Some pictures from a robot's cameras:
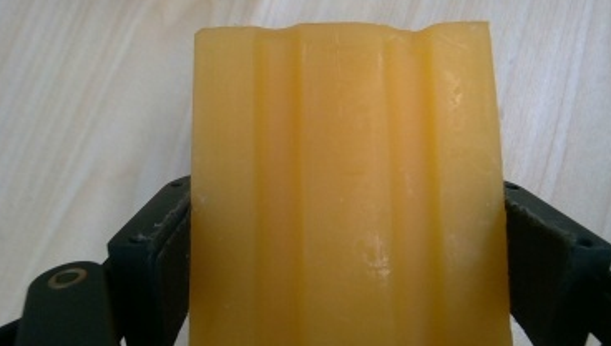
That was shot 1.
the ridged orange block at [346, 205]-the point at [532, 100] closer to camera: the ridged orange block at [346, 205]
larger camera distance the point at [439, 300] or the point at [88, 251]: the point at [88, 251]
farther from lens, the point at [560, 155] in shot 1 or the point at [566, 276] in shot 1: the point at [560, 155] in shot 1
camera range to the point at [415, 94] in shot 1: 7.8 cm
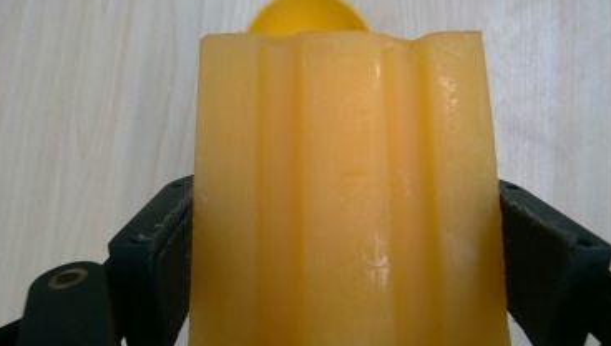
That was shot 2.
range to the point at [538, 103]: 20.6 cm
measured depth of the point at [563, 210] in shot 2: 19.7 cm
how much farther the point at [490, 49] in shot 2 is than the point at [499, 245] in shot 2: 13.6 cm
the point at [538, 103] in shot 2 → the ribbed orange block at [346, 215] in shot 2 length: 18.8 cm
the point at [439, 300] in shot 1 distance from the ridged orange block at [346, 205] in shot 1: 2.7 cm
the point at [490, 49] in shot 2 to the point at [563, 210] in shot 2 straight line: 10.1 cm
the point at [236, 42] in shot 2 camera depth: 8.1 cm
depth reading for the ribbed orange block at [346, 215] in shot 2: 7.5 cm
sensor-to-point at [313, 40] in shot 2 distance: 8.0 cm
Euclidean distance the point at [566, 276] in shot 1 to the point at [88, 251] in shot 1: 16.4 cm
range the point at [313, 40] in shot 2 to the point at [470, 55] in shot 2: 3.6 cm
